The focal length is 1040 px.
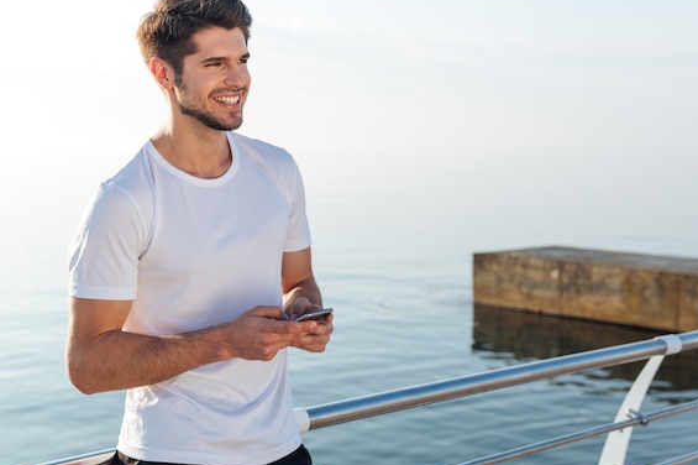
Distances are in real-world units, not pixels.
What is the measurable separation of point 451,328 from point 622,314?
5.32 m

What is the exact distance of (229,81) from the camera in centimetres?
215

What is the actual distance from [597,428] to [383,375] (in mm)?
14920

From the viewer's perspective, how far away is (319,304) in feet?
7.60

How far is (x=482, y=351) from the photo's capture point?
1878 cm

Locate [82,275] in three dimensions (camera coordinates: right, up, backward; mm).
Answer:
(-513, -82, -2002)

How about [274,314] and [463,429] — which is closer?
[274,314]

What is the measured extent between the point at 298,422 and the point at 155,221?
0.57 meters

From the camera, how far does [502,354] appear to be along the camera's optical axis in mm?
18379

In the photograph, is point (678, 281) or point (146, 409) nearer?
point (146, 409)

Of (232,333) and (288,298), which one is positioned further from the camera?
(288,298)

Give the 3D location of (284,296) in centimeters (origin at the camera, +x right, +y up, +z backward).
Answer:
(-15, -15, -247)

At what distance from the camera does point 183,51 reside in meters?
2.15

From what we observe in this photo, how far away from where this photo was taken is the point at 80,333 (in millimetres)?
2008

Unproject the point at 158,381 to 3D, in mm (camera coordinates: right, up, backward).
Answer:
(-378, -295, -2068)

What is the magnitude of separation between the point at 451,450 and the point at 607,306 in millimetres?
5735

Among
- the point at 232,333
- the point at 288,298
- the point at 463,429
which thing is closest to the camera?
the point at 232,333

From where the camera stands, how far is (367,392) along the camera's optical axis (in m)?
16.6

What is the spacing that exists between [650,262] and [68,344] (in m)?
16.1

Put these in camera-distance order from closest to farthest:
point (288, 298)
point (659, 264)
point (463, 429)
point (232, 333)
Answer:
point (232, 333) < point (288, 298) < point (463, 429) < point (659, 264)

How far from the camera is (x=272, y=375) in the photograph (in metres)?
2.20

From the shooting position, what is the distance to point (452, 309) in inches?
966

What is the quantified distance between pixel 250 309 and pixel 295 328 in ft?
0.34
